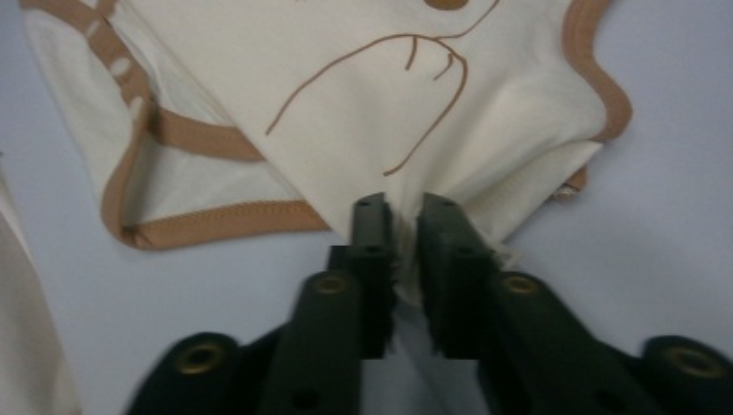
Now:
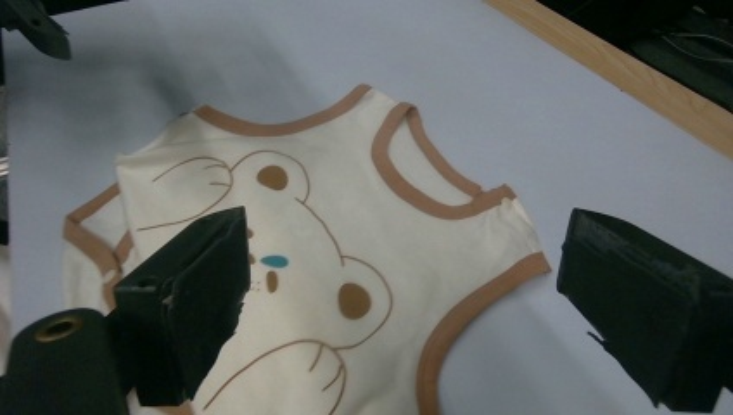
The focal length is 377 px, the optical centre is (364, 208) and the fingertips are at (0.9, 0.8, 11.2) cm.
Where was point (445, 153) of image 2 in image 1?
out of view
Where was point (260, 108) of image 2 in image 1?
out of view
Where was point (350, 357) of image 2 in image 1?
[460, 44]
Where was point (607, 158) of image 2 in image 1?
out of view
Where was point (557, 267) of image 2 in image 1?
out of view
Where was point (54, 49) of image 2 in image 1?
out of view
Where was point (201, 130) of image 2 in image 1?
out of view
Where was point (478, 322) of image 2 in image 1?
out of view
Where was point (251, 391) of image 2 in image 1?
[329, 100]
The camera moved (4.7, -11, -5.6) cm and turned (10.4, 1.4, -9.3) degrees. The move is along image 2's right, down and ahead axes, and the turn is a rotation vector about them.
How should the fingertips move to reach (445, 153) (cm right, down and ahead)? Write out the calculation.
Same point in image 1: out of view, so can't triangulate
Depth by eye ≈ 29.8 cm
Right of the camera = (x - centre x) * depth / focal length = (445 - 364) * 29.8 / 377 = 6.4 cm
Down from the camera = (y - centre y) * depth / focal length = (153 - 208) * 29.8 / 377 = -4.3 cm
From the fingertips = (right, down, depth) - fingertips = (6.4, -4.3, 29.8) - (0.9, 0.8, 11.2) = (5.5, -5.1, 18.6) cm
Between the fingers? no
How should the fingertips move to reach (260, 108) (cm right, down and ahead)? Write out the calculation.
Same point in image 1: out of view, so can't triangulate
Depth by eye ≈ 32.9 cm
Right of the camera = (x - centre x) * depth / focal length = (260 - 364) * 32.9 / 377 = -9.1 cm
Down from the camera = (y - centre y) * depth / focal length = (108 - 208) * 32.9 / 377 = -8.7 cm
From the fingertips = (right, down, depth) - fingertips = (-9.1, -8.7, 32.9) - (0.9, 0.8, 11.2) = (-10.0, -9.5, 21.7) cm
Between the fingers? no
